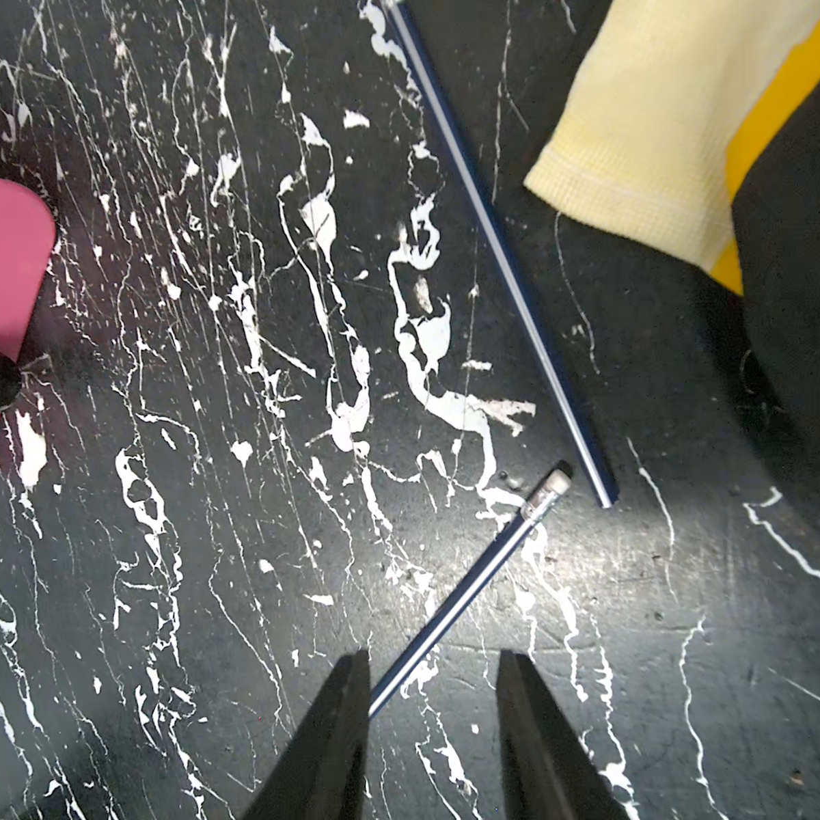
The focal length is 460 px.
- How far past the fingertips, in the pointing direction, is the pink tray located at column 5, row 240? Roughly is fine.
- Around 15 cm forward.
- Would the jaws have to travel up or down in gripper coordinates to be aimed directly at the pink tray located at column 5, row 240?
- It's up in the gripper's frame.
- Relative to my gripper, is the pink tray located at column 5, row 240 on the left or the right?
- From what I can see, left.
